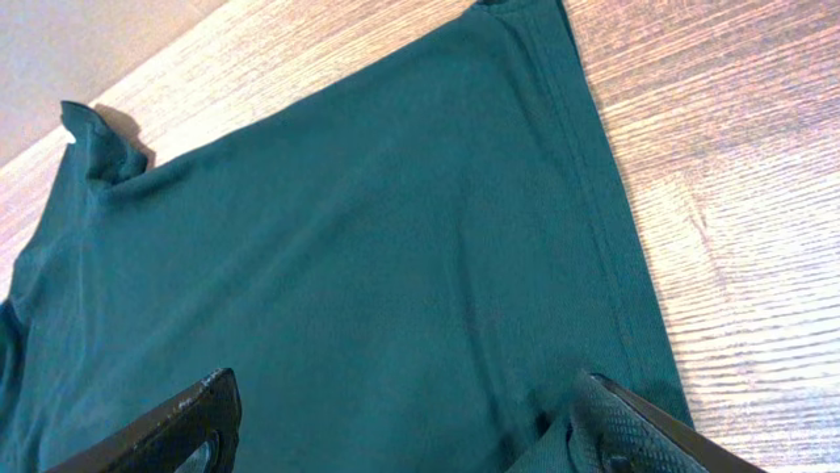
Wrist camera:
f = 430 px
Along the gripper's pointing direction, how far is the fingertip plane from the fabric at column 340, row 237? That'd be 17.6 centimeters.
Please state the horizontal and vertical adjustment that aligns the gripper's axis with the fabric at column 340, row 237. Go 4.9 centimeters left and 4.4 centimeters down.
